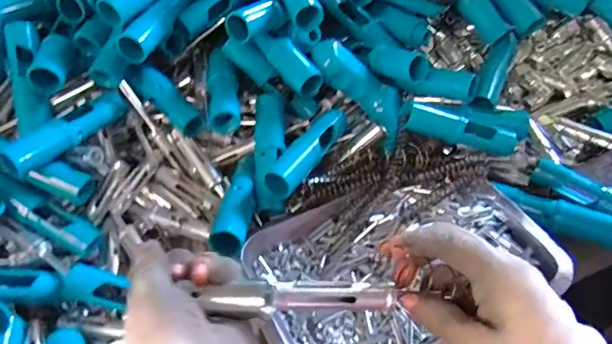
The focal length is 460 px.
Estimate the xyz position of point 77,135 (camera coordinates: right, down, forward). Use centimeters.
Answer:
(-21.5, -3.5, 43.5)

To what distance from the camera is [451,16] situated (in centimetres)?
59.9

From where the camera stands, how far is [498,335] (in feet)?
0.826

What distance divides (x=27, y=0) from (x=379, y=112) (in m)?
0.385

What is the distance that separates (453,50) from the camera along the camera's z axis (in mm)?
568

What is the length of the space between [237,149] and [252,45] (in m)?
0.111

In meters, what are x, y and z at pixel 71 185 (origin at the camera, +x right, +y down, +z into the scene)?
(-0.215, 0.013, 0.424)

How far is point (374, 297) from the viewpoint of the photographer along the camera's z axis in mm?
285

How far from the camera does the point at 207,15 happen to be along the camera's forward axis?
0.492 m

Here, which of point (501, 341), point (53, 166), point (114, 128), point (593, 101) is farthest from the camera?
point (593, 101)

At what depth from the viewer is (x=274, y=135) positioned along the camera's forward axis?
45.8 centimetres

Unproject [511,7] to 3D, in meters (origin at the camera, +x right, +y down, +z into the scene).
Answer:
(0.235, -0.189, 0.530)

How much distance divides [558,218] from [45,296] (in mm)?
467

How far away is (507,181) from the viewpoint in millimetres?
498

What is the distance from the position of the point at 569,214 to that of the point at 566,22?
0.971 ft

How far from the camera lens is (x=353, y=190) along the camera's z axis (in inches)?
17.65

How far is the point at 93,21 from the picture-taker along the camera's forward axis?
0.459 meters

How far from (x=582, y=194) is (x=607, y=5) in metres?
0.278

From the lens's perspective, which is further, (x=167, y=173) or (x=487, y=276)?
(x=167, y=173)

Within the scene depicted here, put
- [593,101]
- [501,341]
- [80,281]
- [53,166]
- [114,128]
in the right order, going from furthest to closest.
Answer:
1. [593,101]
2. [114,128]
3. [53,166]
4. [80,281]
5. [501,341]

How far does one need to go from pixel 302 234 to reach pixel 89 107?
242 millimetres

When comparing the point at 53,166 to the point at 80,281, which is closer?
the point at 80,281

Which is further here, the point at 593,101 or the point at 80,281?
the point at 593,101
